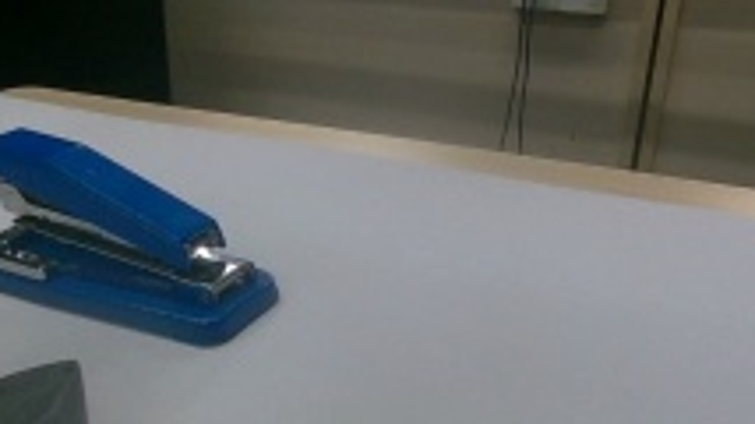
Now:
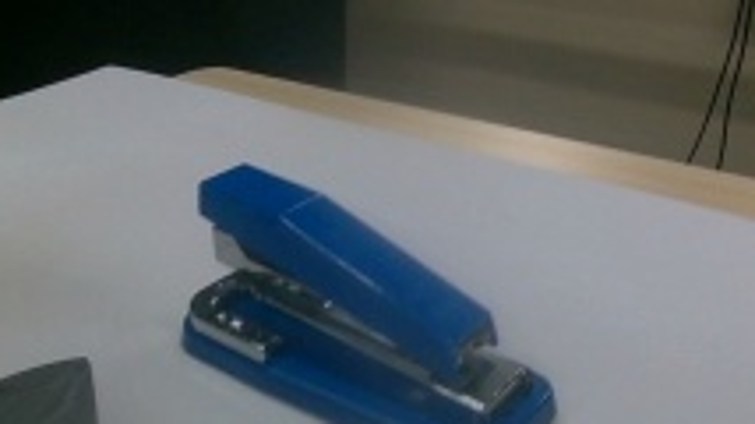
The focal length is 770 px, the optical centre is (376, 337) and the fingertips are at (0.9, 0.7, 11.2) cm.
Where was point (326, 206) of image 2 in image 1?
[89, 153]
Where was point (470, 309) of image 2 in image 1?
[197, 216]
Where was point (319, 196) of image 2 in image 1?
[83, 147]
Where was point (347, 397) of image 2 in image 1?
[109, 296]
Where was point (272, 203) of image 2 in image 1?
[42, 152]
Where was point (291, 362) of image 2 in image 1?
[66, 279]
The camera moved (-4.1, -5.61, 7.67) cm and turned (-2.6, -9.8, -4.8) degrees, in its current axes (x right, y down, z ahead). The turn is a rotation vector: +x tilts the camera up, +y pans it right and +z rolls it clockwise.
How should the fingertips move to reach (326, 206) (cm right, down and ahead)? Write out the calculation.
Match in image 1: (89, 153)
Lens distortion: small
Without the rotation = (89, 153) rotated by (2.6, 9.8, 4.8) degrees = (246, 108)
Disparity in y = 108 − 206 = -98 px
Pixels from centre = 108 − 337 = -229 px
Depth = (focal length × move down − pixels from centre × move ahead) ÷ disparity = (770 × (-5.61) − (-229) × 7.67) ÷ (-98) = (-4319.7 − (-1756.43)) ÷ (-98) = -2563.27 ÷ (-98) = 26.2 cm
Right of the camera = (x − centre x) × depth ÷ focal length = (326 − 376) × 26.2 ÷ 770 = -1.7 cm
Down from the camera = (y − centre y) × depth ÷ focal length = (206 − 337) × 26.2 ÷ 770 = -4.5 cm
Offset = (right, down, depth) − fingertips = (-1.7, -4.5, 26.2) − (0.9, 0.7, 11.2) = (-2.6, -5.2, 15.0) cm
Between the fingers? no
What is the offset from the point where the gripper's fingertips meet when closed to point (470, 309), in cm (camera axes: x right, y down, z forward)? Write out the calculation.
Match in image 1: (197, 216)
Lens distortion: small
Without the rotation = (197, 216) rotated by (2.6, 9.8, 4.8) degrees = (343, 174)
Disparity in y = 174 − 309 = -135 px
Pixels from centre = 174 − 337 = -163 px
Depth = (focal length × move down − pixels from centre × move ahead) ÷ disparity = (770 × (-5.61) − (-163) × 7.67) ÷ (-135) = (-4319.7 − (-1250.21)) ÷ (-135) = -3069.49 ÷ (-135) = 22.7 cm
Right of the camera = (x − centre x) × depth ÷ focal length = (470 − 376) × 22.7 ÷ 770 = 2.8 cm
Down from the camera = (y − centre y) × depth ÷ focal length = (309 − 337) × 22.7 ÷ 770 = -0.8 cm
Offset = (right, down, depth) − fingertips = (2.8, -0.8, 22.7) − (0.9, 0.7, 11.2) = (1.9, -1.5, 11.5) cm
Between the fingers? no
